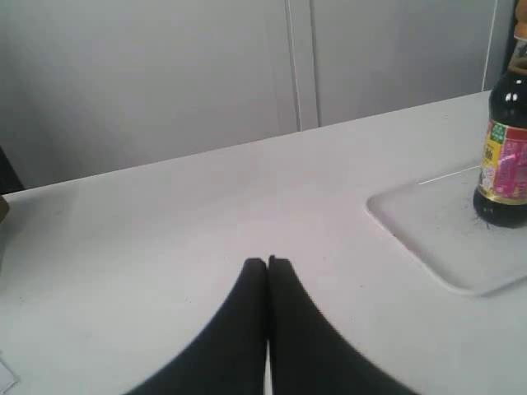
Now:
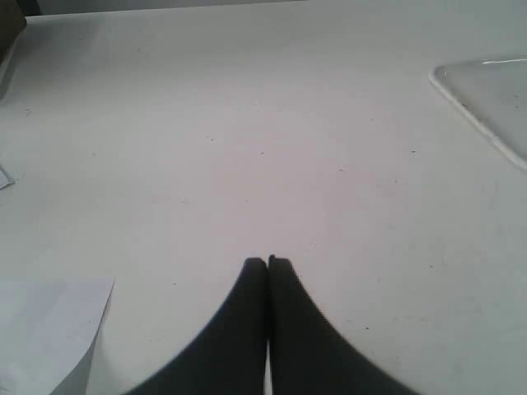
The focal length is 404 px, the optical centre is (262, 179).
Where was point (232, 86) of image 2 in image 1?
[201, 242]
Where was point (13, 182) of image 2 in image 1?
[18, 379]
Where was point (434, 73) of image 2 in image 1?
[367, 204]
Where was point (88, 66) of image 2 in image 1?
[70, 241]
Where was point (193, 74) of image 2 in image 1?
[165, 235]
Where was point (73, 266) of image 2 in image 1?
out of view
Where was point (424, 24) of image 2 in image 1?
[353, 154]
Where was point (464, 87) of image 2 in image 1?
[392, 214]
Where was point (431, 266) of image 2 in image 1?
out of view
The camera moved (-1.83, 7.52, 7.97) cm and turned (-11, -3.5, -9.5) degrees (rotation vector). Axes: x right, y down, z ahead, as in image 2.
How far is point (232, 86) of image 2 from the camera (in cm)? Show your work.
Match in image 1: (201, 242)
Lens distortion: small
Without the rotation = (201, 242) rotated by (11, 3.5, 9.5) degrees = (223, 155)
Parallax in y = 155 - 86 = 69 px
Pixels from centre = 155 - 179 = -24 px
Depth = (focal length * move down - pixels from centre * move ahead) / parallax = (404 * 7.52 - (-24) * 7.97) / 69 = (3038.08 - (-191.28)) / 69 = 3229.36 / 69 = 46.8 cm
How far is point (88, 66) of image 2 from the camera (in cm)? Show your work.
Match in image 1: (70, 241)
Lens distortion: small
Without the rotation = (70, 241) rotated by (11, 3.5, 9.5) degrees = (99, 133)
Parallax in y = 133 - 66 = 67 px
Pixels from centre = 133 - 179 = -46 px
Depth = (focal length * move down - pixels from centre * move ahead) / parallax = (404 * 7.52 - (-46) * 7.97) / 67 = (3038.08 - (-366.62)) / 67 = 3404.7 / 67 = 50.8 cm
